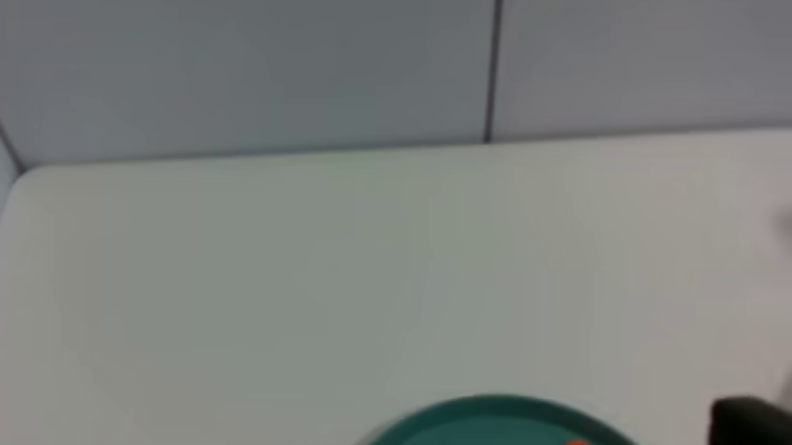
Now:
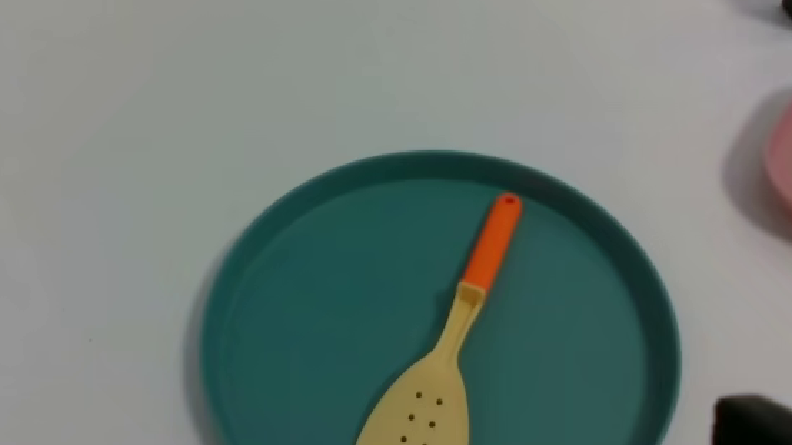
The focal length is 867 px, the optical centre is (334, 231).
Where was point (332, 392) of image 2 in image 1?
out of view
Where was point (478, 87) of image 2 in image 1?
[549, 314]
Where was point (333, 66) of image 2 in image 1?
[418, 283]
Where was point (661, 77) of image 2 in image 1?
[718, 312]
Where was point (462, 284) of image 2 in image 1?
out of view
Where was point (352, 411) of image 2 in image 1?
out of view
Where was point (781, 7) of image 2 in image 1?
out of view
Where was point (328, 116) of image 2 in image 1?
[414, 339]
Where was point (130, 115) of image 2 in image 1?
[240, 329]
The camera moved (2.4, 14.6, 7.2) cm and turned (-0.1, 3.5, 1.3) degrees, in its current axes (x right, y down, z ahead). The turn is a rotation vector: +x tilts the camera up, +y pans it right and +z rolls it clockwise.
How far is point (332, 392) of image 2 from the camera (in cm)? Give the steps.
In image 1: out of view, so can't triangulate
Depth by eye: about 41.0 cm
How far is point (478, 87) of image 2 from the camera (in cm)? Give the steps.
In image 1: (549, 314)
Lens distortion: small
With the camera's turn undone = (549, 314) rotated by (0.1, -3.5, -1.3) degrees = (495, 307)
Shift in y = 307 - 87 = 220 px
Pixels from centre = 307 - 231 = 76 px
Depth = (focal length * move down - pixels from centre * move ahead) / shift = (867 * 14.6 - 76 * 7.2) / 220 = (12658.2 - 547.2) / 220 = 12111 / 220 = 55.0 cm
